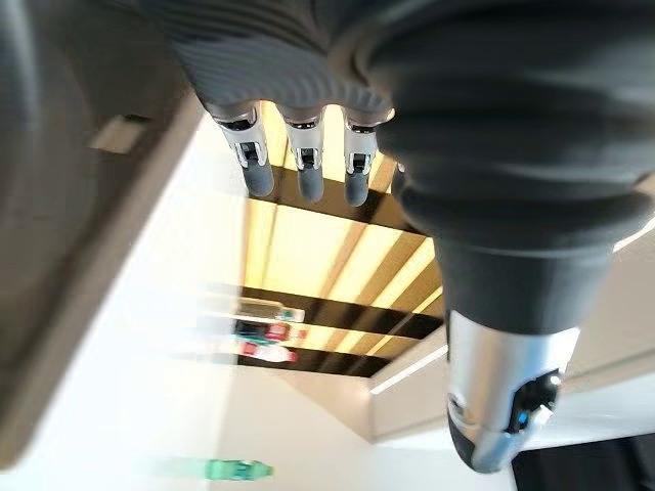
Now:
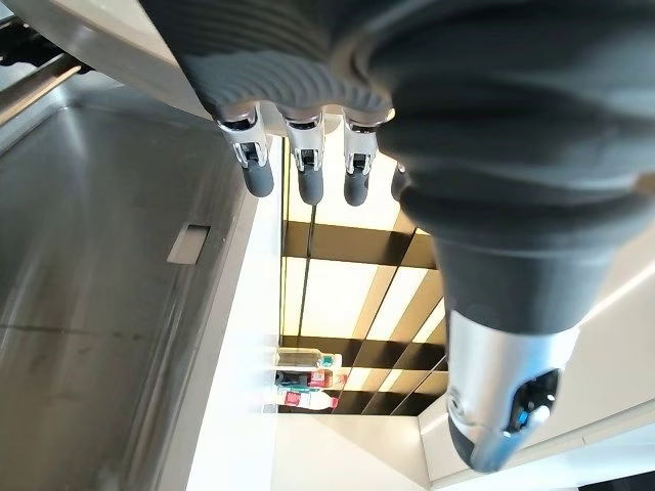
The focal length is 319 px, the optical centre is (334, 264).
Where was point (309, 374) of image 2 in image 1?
[267, 326]
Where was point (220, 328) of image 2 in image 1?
[146, 223]
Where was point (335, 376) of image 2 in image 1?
[293, 331]
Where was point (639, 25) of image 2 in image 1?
on the gripper
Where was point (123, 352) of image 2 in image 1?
[18, 236]
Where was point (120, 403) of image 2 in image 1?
[5, 291]
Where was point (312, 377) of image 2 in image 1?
[270, 330]
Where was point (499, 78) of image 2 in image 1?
on the gripper
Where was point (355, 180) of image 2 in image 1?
on the gripper
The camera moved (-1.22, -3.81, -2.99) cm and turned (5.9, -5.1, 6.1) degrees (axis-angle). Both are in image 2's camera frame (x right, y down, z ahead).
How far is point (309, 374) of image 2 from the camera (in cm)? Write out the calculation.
Same point in image 1: (267, 326)
Lens distortion: small
Corrected for the turn = (267, 326) rotated by (-5.9, 5.1, -6.1) degrees = (304, 365)
Disparity in y = 365 − 374 = -9 px, too small to triangulate
Depth by eye ≈ 102.4 cm
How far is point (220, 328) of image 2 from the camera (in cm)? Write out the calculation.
Same point in image 1: (146, 223)
Lens distortion: small
Corrected for the turn = (146, 223) rotated by (-5.9, 5.1, -6.1) degrees = (182, 275)
Disparity in y = 275 − 328 = -53 px
Pixels from centre = 275 − 264 = 11 px
Depth = (focal length × move down − pixels from centre × move ahead) / disparity = (319 × (-3.81) − 11 × (-2.99)) / (-53) = (-1215.39 − (-32.89)) / (-53) = -1182.5 / (-53) = 22.3 cm
